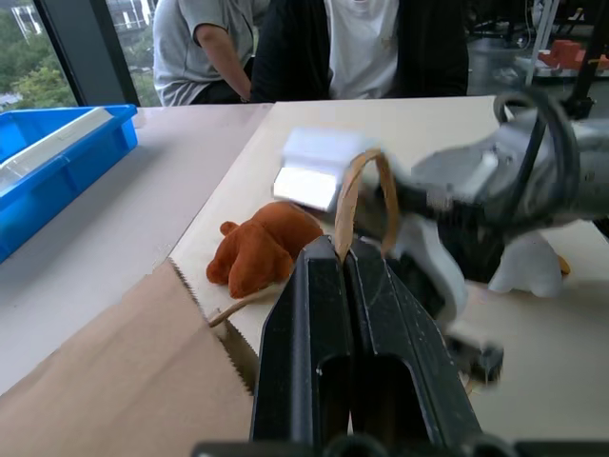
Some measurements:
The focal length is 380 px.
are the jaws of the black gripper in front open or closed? they look closed, pinching a loop of twisted paper.
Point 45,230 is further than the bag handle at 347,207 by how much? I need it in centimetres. 34.0 cm
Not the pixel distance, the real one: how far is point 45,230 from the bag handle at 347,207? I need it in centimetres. 45.5 cm
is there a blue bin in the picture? yes, on the left side
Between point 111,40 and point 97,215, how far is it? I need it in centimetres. 81.3 cm
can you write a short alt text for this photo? a black gripper holds the handle of a brown paper bag over a table with plush toys and another robot arm nearby.
